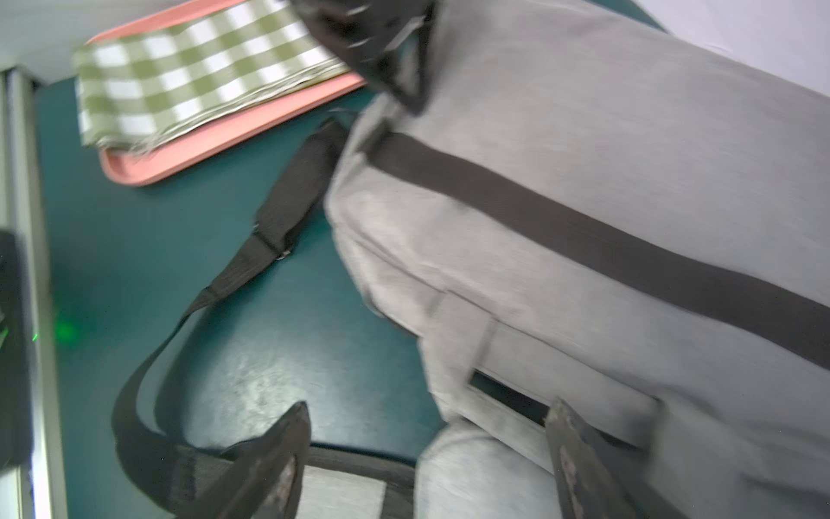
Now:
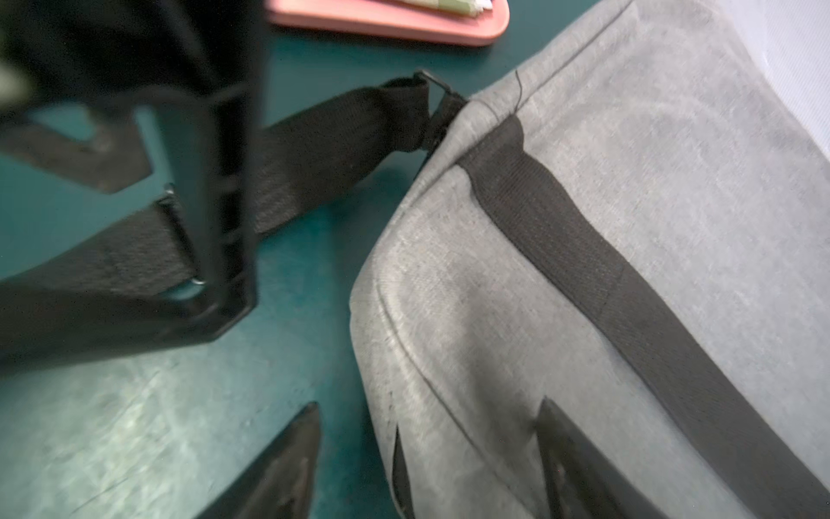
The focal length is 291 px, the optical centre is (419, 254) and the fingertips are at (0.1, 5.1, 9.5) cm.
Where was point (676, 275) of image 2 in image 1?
[498, 153]
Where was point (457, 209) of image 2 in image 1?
[361, 172]
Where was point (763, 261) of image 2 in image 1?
[572, 118]
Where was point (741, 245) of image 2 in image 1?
[551, 116]
